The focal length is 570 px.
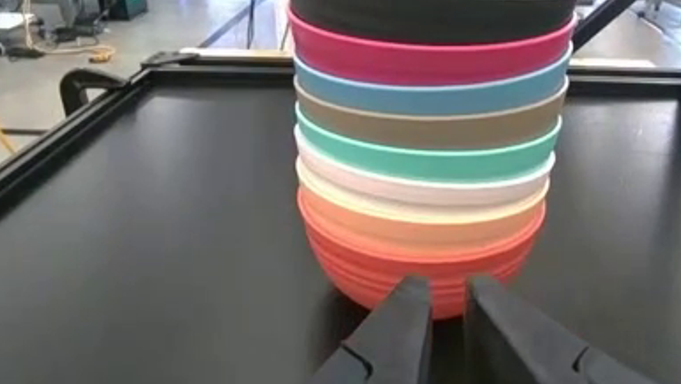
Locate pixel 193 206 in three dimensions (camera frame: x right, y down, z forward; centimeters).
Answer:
(-12.0, 1.2, 49.0)

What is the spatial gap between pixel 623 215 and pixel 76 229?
0.440 m

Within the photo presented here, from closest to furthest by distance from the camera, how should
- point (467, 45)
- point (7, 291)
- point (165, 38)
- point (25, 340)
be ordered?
point (467, 45)
point (25, 340)
point (7, 291)
point (165, 38)

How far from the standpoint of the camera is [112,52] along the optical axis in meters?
4.043

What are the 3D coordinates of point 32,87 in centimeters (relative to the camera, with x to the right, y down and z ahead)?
(-179.6, -61.3, 354.4)

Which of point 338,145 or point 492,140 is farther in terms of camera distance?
point 338,145

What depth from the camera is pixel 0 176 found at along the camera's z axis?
0.519 m

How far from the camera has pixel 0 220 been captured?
48.1 centimetres

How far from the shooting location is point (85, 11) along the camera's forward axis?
4853 millimetres

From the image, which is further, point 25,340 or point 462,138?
point 25,340

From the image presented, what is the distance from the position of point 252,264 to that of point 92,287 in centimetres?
10.5

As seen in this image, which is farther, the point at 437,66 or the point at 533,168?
the point at 533,168

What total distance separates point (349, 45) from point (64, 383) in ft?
0.786

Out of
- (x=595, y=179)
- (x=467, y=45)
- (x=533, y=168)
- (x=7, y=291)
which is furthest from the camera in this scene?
(x=595, y=179)

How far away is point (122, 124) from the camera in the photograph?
65.4 centimetres

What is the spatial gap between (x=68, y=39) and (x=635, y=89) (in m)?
4.502

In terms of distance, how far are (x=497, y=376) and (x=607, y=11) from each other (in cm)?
71.6

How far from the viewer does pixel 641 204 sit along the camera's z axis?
468 mm

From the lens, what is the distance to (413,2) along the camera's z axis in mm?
228

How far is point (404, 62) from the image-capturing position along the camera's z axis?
0.789ft

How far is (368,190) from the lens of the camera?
0.281m

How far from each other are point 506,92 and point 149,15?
17.425ft

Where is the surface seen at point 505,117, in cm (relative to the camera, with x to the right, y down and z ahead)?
(7.4, -3.3, 25.1)
